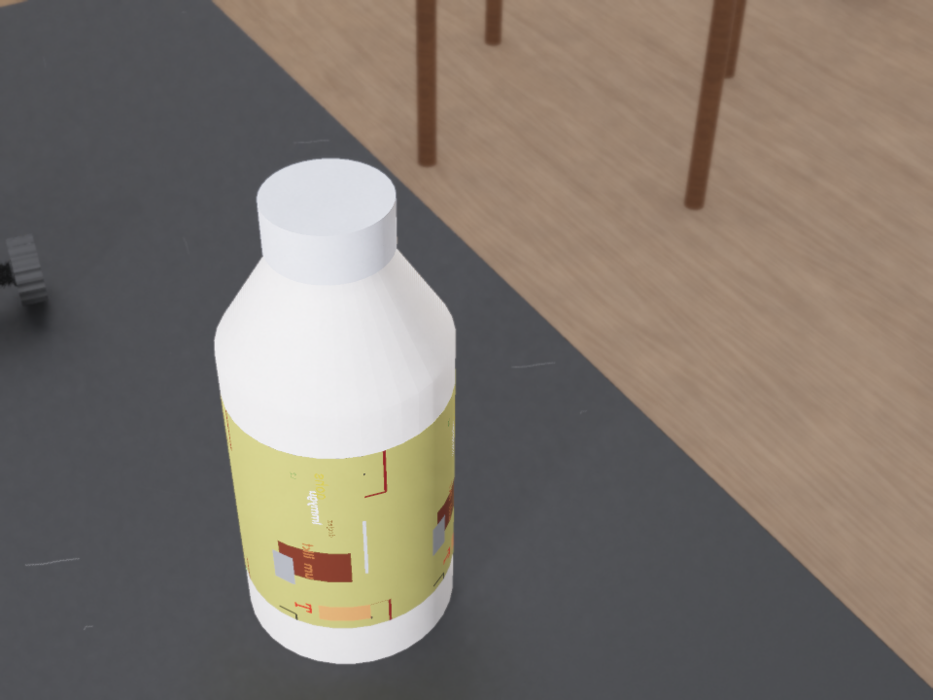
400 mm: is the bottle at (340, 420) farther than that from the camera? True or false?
False.

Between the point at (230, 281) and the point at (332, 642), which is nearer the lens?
The point at (332, 642).

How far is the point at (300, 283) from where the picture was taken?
283 mm.

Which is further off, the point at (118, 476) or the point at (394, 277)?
The point at (118, 476).

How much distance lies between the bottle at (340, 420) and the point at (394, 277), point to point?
34 mm.

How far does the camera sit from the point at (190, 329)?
449 mm.

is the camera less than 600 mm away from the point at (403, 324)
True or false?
True.

